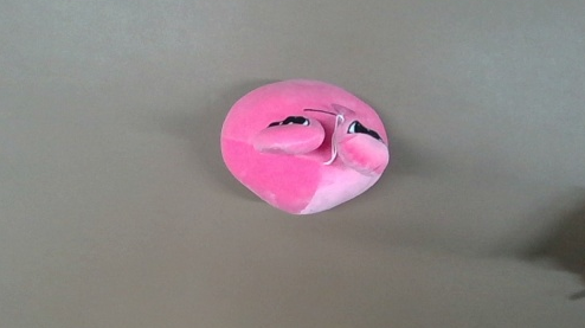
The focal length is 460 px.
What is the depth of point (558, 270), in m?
0.618
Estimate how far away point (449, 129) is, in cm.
57.7
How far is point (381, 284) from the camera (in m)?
0.630
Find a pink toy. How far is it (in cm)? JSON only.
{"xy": [303, 143], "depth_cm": 39.7}
